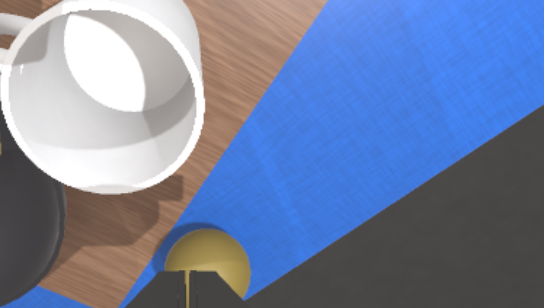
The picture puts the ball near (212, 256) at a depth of 27.3 centimetres.
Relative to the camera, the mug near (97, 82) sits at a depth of 25.4 centimetres.
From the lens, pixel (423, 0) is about 27.2 centimetres away.
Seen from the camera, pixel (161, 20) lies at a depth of 16.5 centimetres.
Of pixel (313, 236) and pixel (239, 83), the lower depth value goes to pixel (239, 83).
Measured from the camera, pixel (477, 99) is 30.4 centimetres away.
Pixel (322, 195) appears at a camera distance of 31.8 centimetres.
